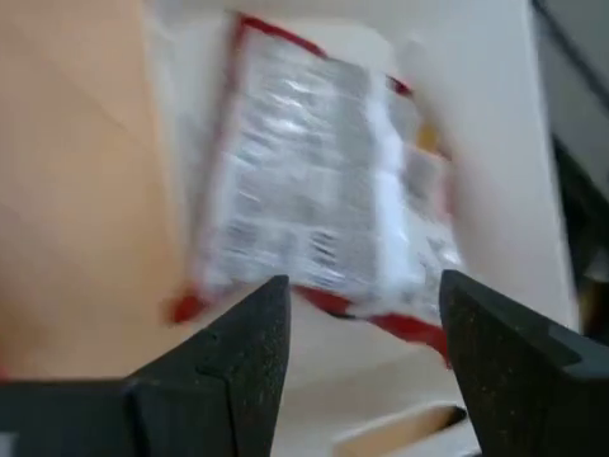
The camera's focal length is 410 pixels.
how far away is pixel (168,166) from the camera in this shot Looks like 18.9 cm.
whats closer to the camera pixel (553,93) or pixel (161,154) Pixel (161,154) is nearer.
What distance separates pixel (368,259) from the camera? About 15.5 cm from the camera.
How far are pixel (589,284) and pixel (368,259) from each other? Just about 20.0 cm.
